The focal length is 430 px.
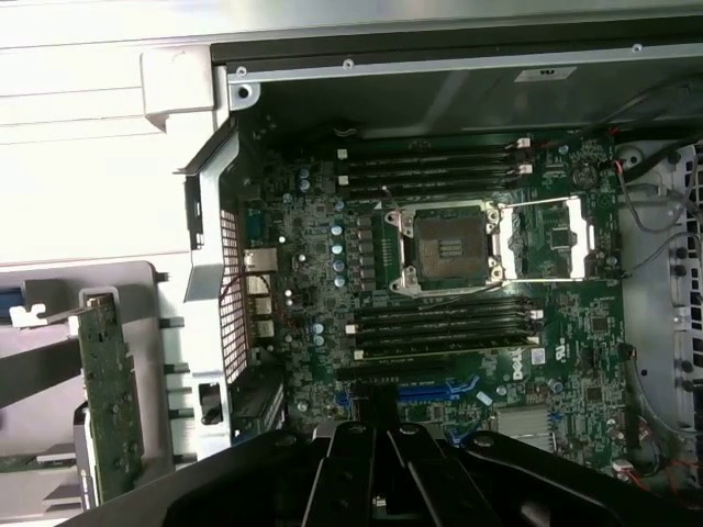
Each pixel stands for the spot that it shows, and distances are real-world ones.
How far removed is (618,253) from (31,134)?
50.5 centimetres

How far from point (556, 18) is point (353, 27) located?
9.6cm

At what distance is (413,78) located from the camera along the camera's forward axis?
0.21 m

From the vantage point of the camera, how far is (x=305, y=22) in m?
0.20

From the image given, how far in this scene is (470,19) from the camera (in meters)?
0.20

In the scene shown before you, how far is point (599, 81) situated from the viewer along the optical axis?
10.09 inches

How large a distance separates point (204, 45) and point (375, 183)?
7.00 inches

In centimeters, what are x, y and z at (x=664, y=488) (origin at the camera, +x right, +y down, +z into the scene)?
(26.4, 18.4, 36.0)

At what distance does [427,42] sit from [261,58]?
3.07 inches

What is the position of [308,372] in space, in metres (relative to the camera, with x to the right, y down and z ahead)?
(-0.035, 0.085, 0.354)

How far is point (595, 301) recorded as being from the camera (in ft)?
1.17

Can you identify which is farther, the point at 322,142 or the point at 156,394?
the point at 156,394

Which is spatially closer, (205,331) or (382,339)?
(205,331)

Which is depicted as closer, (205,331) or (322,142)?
(205,331)

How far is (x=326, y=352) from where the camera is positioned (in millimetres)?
354

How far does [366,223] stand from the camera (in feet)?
1.13

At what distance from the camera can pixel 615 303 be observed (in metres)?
0.36

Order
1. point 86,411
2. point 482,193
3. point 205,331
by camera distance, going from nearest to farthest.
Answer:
1. point 205,331
2. point 86,411
3. point 482,193

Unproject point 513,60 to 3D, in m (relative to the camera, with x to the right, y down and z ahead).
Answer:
(0.078, -0.099, 0.205)

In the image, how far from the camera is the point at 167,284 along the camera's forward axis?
0.37 metres

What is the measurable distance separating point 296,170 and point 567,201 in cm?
20.7

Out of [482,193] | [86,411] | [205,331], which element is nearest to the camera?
[205,331]
